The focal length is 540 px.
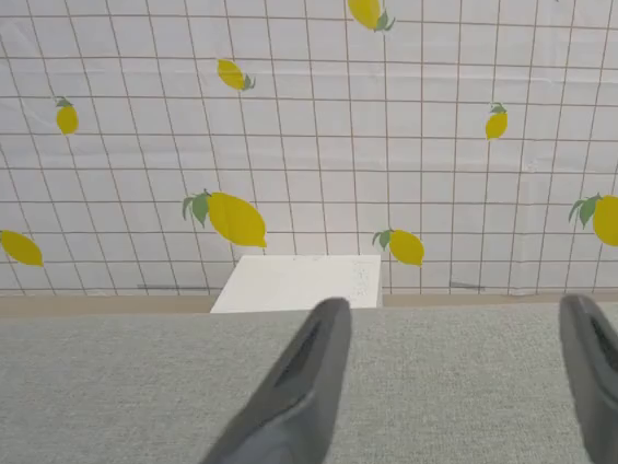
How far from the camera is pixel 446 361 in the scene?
0.943 ft

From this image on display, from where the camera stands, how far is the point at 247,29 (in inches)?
29.85

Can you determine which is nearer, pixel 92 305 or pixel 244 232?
pixel 244 232

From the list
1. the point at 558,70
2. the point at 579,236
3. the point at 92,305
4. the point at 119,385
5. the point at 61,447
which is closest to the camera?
the point at 61,447

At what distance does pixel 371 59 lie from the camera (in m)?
0.749

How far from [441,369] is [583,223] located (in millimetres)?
635

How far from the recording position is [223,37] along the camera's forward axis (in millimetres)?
769

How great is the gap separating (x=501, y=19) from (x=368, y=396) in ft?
1.990

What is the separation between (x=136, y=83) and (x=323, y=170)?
10.71 inches

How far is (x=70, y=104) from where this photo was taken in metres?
0.842

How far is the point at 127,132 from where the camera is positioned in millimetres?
849

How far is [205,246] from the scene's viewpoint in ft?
3.008

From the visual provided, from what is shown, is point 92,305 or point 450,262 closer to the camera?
point 450,262

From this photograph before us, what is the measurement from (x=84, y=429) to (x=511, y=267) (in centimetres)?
72.2

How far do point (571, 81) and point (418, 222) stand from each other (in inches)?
12.00

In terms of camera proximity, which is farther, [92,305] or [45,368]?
[92,305]

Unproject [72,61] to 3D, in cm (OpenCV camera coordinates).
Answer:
(-30.6, -22.4, 81.4)

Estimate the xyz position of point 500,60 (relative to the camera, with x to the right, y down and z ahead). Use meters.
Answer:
(0.258, -0.237, 0.720)

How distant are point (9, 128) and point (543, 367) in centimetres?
83.4

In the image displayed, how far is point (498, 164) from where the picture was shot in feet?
2.558

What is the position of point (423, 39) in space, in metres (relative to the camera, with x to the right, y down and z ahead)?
(0.152, -0.258, 0.726)

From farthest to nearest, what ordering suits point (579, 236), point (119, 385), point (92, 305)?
point (92, 305) → point (579, 236) → point (119, 385)

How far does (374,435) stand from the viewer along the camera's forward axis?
0.243 m
